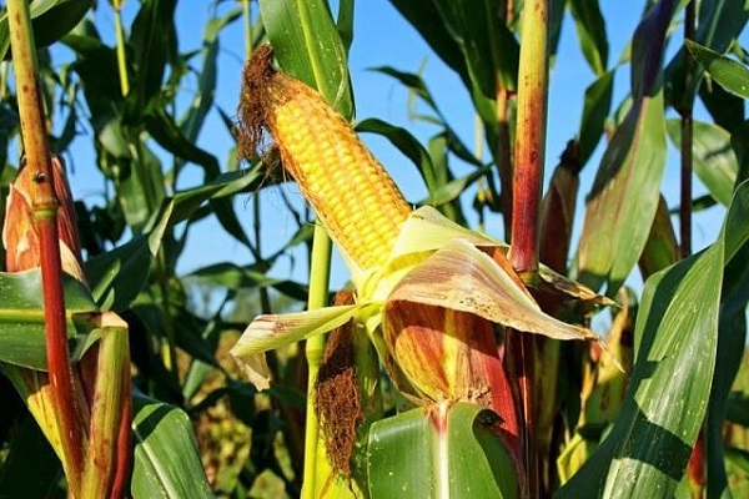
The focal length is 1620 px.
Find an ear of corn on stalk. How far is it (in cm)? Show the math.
Pixel: (392, 260)
Opposite edges: (242, 87), (516, 454)
Span in the image = sqrt((516 - 242)^2 + (454 - 87)^2) = 458 px
Actual span ≈ 23.8 cm
Distance from the camera = focal length * actual span / span in the image = 1620 * 23.8 / 458 = 84.2 cm
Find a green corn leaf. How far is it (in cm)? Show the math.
Pixel: (623, 200)
Opposite edges: (598, 287), (653, 97)
Span in the image = sqrt((653 - 598)^2 + (287 - 97)^2) = 198 px
Actual span ≈ 13.3 cm
Distance from the camera = focal length * actual span / span in the image = 1620 * 13.3 / 198 = 108.8 cm
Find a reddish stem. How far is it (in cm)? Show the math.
Pixel: (60, 351)
Opposite edges: (45, 218), (75, 488)
Span in the image = sqrt((75 - 45)^2 + (488 - 218)^2) = 272 px
Actual span ≈ 13.9 cm
Distance from the camera = focal length * actual span / span in the image = 1620 * 13.9 / 272 = 82.8 cm
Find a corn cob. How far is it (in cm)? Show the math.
Pixel: (323, 160)
Opposite edges: (249, 62), (391, 247)
Span in the image = sqrt((391 - 249)^2 + (247 - 62)^2) = 233 px
Actual span ≈ 12.7 cm
Distance from the camera = focal length * actual span / span in the image = 1620 * 12.7 / 233 = 88.3 cm
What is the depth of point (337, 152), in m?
0.881
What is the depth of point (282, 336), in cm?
83.6
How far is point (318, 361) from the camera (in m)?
0.939
